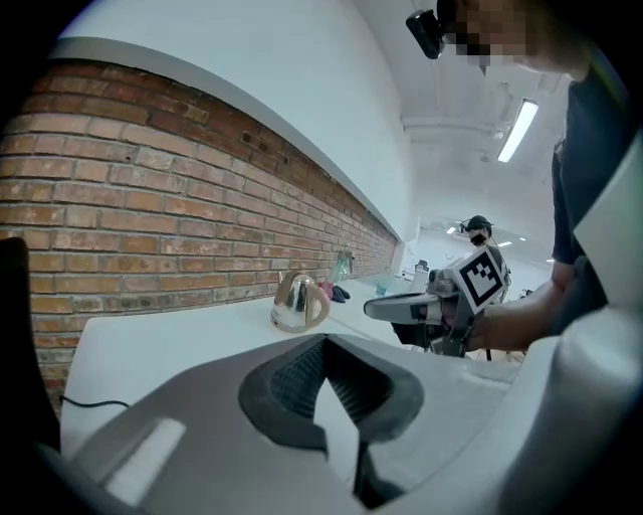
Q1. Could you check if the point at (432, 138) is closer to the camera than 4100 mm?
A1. yes

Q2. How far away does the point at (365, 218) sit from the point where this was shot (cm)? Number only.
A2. 144.3

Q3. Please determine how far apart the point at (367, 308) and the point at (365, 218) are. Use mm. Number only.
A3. 1352

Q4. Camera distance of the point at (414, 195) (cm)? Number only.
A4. 316.2

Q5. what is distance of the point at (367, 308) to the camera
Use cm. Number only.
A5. 21.6

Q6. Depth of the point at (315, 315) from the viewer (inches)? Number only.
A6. 19.5

